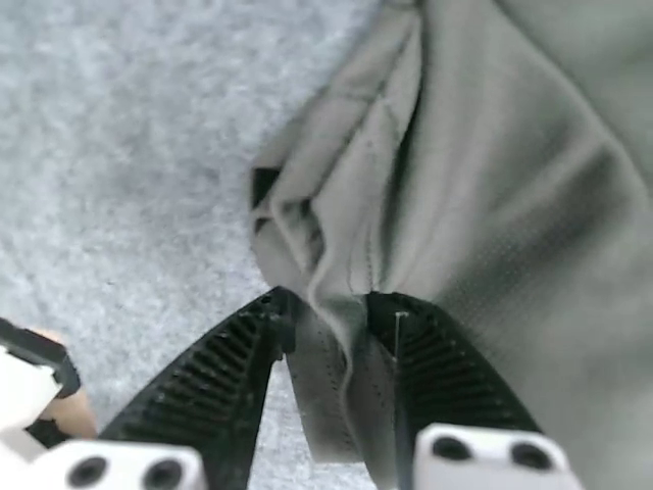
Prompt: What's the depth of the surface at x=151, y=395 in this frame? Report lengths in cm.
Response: 9.1 centimeters.

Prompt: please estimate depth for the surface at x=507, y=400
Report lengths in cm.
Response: 8.7 centimeters.

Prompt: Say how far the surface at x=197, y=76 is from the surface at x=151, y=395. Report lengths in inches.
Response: 2.5 inches.

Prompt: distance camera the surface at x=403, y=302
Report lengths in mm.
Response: 109 millimeters.

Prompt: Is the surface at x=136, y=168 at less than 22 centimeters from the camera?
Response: Yes.

